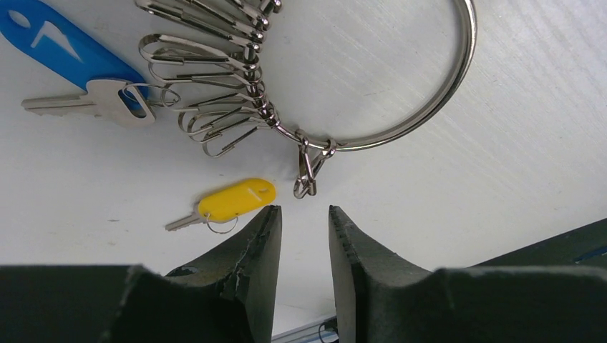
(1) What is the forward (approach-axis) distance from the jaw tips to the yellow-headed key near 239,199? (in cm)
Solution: 2.1
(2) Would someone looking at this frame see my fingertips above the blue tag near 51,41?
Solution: no
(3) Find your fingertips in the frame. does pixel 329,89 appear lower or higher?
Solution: higher
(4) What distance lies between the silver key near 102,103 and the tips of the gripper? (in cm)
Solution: 9.7
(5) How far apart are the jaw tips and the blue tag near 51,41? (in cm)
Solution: 11.5
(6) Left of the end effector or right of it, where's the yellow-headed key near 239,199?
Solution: left
